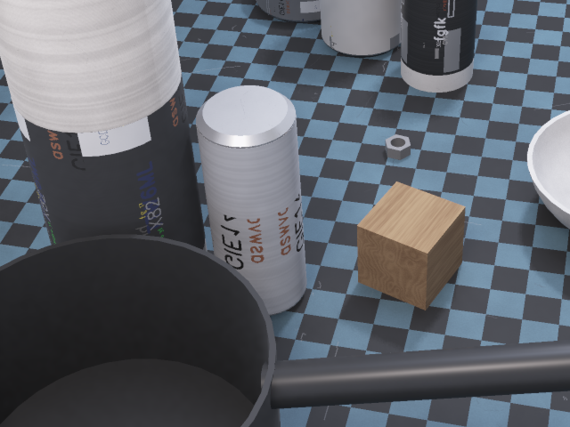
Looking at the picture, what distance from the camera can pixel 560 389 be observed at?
471 mm

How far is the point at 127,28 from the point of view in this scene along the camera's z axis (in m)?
0.516

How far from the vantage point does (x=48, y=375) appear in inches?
24.32

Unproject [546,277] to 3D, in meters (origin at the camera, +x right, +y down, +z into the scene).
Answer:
(0.157, 0.038, 0.667)

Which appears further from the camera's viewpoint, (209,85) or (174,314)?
(209,85)

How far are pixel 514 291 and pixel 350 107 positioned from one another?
0.212 meters

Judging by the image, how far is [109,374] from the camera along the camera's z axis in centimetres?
62.4

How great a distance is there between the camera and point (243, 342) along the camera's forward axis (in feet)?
1.888

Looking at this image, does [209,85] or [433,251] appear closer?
[433,251]

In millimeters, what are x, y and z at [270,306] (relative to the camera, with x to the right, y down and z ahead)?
(-9, 54, 646)

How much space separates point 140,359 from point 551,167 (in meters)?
0.289

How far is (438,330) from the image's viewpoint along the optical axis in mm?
640

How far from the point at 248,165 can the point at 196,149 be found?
21.1 centimetres

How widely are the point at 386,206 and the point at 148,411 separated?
0.181m

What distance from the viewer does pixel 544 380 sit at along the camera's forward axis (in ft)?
1.538

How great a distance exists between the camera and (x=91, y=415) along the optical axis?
1.979 ft

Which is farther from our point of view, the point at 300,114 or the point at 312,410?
the point at 300,114
